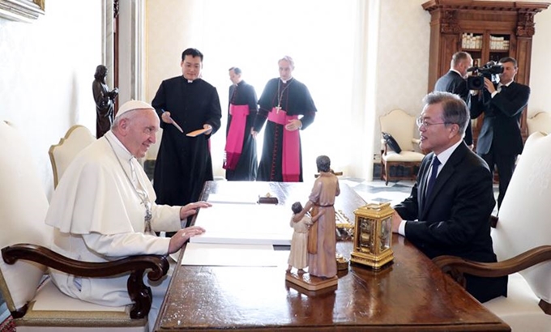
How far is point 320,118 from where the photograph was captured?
29.7 feet

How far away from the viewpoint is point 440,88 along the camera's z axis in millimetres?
6379

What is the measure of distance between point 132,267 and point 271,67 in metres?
7.06

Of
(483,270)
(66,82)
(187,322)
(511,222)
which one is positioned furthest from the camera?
(66,82)

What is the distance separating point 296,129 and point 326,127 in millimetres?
3271

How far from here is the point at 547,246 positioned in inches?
87.8

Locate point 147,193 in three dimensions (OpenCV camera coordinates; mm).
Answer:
(-626, 133, 2762)

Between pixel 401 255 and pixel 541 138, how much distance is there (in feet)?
3.60

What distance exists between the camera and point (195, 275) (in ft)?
5.70

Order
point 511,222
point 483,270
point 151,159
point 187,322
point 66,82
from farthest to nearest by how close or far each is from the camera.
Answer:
1. point 151,159
2. point 66,82
3. point 511,222
4. point 483,270
5. point 187,322

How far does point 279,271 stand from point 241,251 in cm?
24

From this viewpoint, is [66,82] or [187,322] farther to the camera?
[66,82]

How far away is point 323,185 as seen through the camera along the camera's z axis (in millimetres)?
1613

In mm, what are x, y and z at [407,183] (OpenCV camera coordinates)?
(1991, 263, 8516)

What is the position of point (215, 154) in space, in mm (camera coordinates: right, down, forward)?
(-935, -182, 8727)

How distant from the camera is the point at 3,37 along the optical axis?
2.84m

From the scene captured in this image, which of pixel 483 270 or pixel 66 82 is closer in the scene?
pixel 483 270

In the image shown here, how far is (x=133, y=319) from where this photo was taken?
2123 mm

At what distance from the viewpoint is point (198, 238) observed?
208 centimetres

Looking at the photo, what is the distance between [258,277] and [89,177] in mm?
899

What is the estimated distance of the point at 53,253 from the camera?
2107 millimetres

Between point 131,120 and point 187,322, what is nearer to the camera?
point 187,322

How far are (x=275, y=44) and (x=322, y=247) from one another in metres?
7.56
